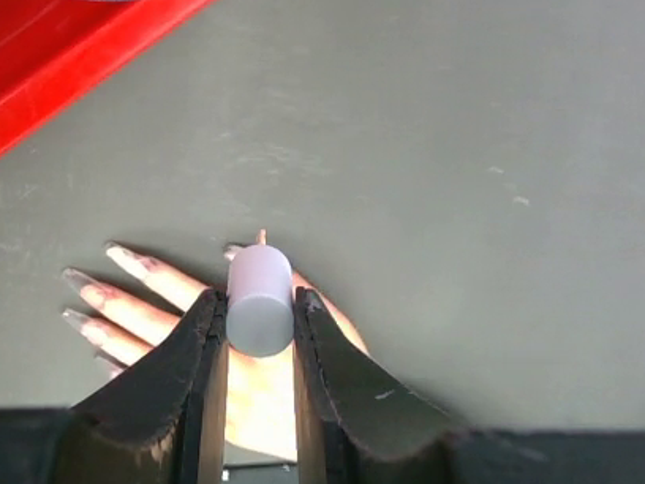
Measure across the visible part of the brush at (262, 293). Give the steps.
Physical size ≈ 1.4 cm
Endpoints: (228, 293), (291, 293)
Apparent size = 291 − 228 = 63 px
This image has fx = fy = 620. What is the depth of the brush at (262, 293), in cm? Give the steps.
Depth = focal length × physical size / apparent size = 620 × 1.4 / 63 = 13.8 cm
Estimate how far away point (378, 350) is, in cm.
35.8
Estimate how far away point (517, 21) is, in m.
0.312
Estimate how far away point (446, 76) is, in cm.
30.9
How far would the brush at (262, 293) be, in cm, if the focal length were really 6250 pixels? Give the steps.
Depth = focal length × physical size / apparent size = 6250 × 1.4 / 63 = 138.9 cm
